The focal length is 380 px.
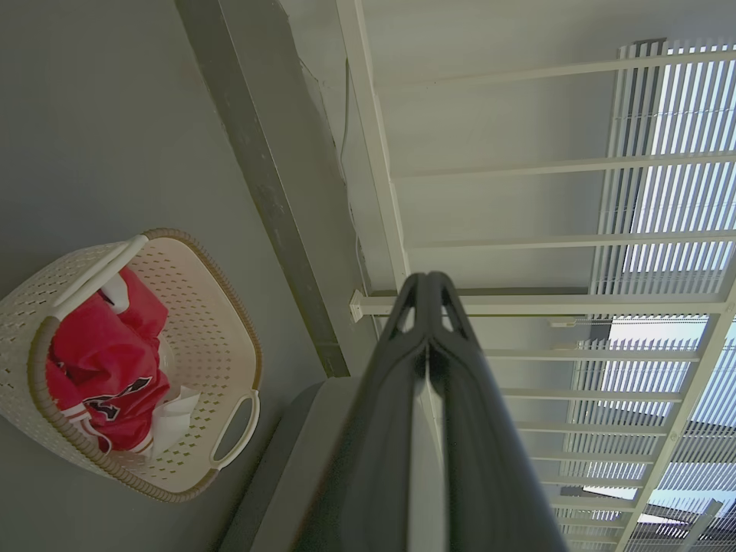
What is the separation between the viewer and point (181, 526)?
617 millimetres

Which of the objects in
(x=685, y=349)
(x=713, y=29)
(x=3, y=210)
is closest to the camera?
(x=3, y=210)

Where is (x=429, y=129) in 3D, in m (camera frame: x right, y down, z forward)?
(0.173, -0.413, 1.022)

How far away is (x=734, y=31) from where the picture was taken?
65.4 centimetres

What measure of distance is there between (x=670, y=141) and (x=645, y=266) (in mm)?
343

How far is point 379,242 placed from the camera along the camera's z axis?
1.258 metres

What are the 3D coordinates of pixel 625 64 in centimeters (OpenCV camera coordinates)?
(53.7, -44.6, 69.4)

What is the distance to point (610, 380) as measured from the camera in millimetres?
1123

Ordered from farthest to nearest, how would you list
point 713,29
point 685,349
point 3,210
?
point 685,349 → point 713,29 → point 3,210

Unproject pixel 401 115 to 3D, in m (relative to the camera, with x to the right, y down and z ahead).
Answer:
(0.092, -0.449, 1.018)

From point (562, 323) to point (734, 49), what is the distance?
769mm

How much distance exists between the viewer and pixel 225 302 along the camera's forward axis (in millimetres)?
540

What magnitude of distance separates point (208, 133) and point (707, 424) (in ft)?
6.164

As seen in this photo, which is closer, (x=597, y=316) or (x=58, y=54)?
(x=58, y=54)

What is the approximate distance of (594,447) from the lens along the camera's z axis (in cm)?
129.1

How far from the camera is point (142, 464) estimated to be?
0.498m

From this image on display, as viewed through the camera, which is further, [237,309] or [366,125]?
[366,125]

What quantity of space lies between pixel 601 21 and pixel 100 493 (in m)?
1.209

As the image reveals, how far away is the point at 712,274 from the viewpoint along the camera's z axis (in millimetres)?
889

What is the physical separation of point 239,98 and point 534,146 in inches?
29.29

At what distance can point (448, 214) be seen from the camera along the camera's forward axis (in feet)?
3.824

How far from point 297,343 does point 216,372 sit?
15.53 inches

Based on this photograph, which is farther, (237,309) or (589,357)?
(589,357)
